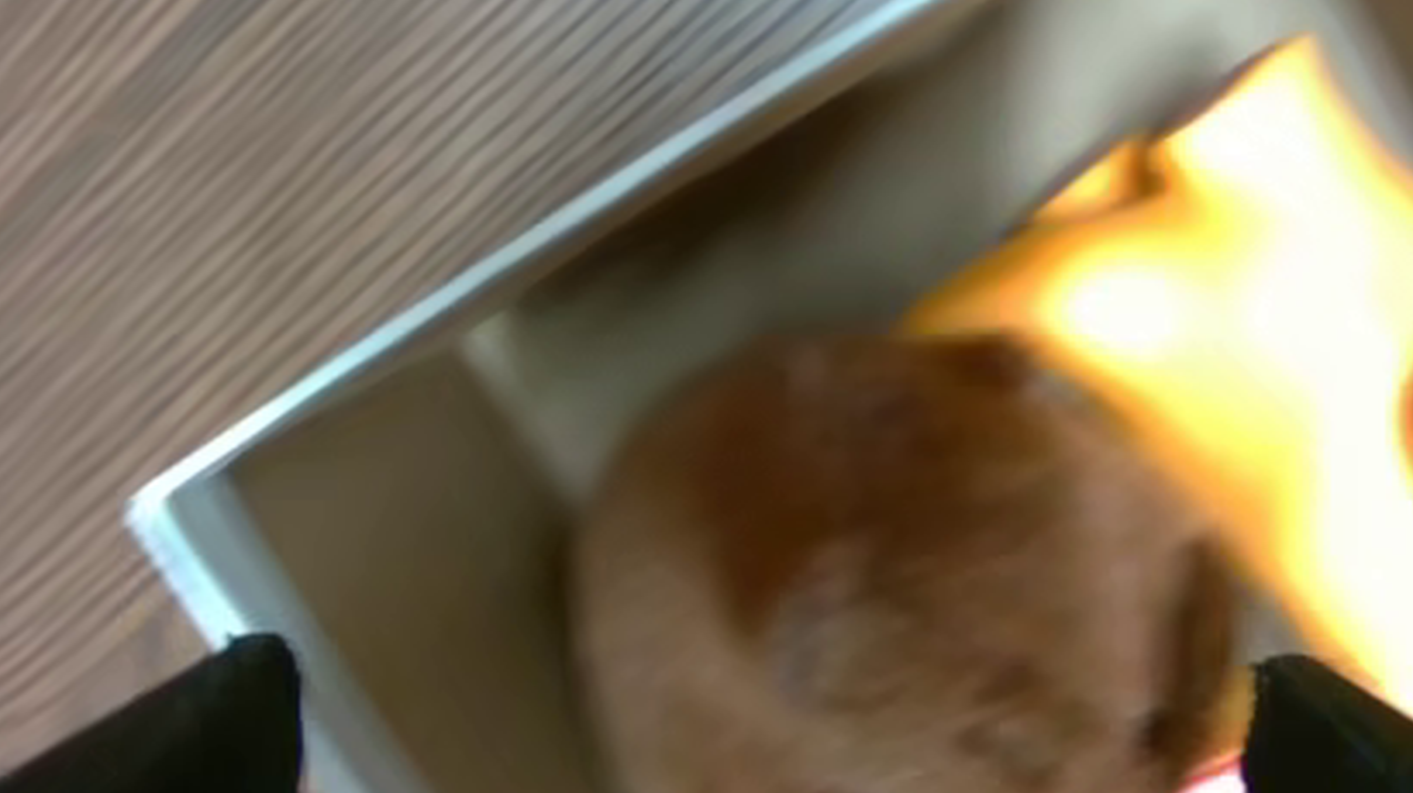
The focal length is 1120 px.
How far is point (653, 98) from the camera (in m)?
0.224
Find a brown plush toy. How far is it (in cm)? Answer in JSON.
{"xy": [904, 587], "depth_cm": 13.6}
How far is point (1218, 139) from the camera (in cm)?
15.8
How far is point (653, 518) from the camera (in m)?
0.157
